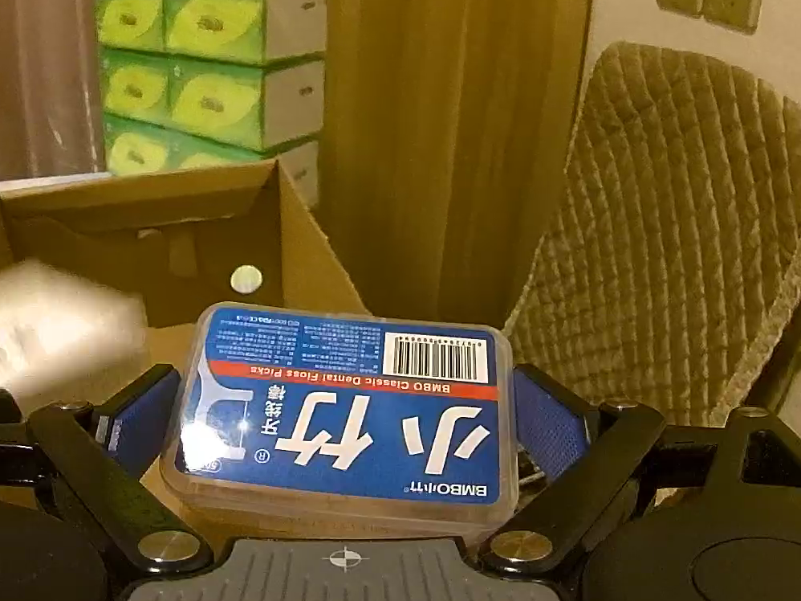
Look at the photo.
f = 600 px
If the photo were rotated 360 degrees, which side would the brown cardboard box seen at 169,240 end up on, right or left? Left.
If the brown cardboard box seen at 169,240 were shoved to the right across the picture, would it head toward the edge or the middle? The middle.
